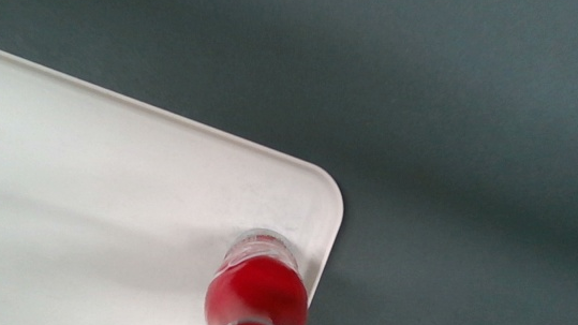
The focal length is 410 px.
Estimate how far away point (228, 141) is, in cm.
31.0
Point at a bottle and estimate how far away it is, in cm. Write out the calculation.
Position in the image: (255, 300)
Edges: (207, 322), (305, 322)
Span in pixels = 305 - 207 = 98 px
Physical span ≈ 4.8 cm
Distance = focal length * physical span / span in pixels = 410 * 4.8 / 98 = 20.1 cm
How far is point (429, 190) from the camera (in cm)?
31.8
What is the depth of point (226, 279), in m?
0.208
